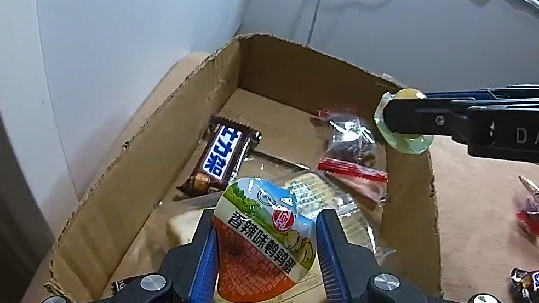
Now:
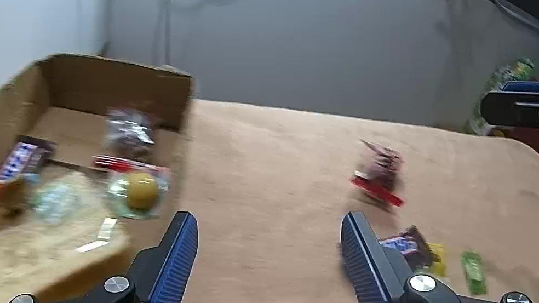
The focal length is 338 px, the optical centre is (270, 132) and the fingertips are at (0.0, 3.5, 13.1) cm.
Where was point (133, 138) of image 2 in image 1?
[364, 143]
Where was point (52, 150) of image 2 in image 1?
[257, 140]
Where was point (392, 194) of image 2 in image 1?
out of view
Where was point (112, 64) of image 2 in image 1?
[322, 57]
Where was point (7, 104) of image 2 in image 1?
[208, 78]
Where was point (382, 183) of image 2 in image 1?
out of view
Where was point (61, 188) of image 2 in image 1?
[303, 192]
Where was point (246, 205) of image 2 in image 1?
[443, 225]
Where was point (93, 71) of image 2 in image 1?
[300, 60]
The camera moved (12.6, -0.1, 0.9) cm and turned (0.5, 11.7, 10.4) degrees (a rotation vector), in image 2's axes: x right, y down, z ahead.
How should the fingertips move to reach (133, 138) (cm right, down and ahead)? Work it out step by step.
In image 1: (364, 143)
Lens distortion: small
Corrected for the turn = (364, 143) rotated by (-0.5, -11.7, -10.4) degrees = (294, 135)
Disparity in x = 294 - 133 = 161 px
Pixels from centre = 294 - 270 = 24 px
Depth = (focal length × move right - pixels from centre × move ahead) / disparity = (338 × 12.6 - 24 × 0.9) / 161 = (4258.8 - 21.6) / 161 = 4237.2 / 161 = 26.3 cm
Right of the camera ≈ -11.3 cm
Down from the camera ≈ 0.5 cm
From the fingertips = (right, down, depth) - fingertips = (-11.3, 0.5, 26.3) - (0.0, 3.5, 13.1) = (-11.3, -3.0, 13.2) cm
Between the fingers? no
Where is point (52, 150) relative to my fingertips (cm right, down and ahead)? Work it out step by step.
In image 1: (257, 140)
Lens distortion: too large to triangulate
Depth by eye ≈ 24.6 cm
Right of the camera ≈ -18.7 cm
Down from the camera ≈ 1.5 cm
From the fingertips = (right, down, depth) - fingertips = (-18.7, 1.5, 24.6) - (0.0, 3.5, 13.1) = (-18.7, -2.0, 11.5) cm
Between the fingers? no
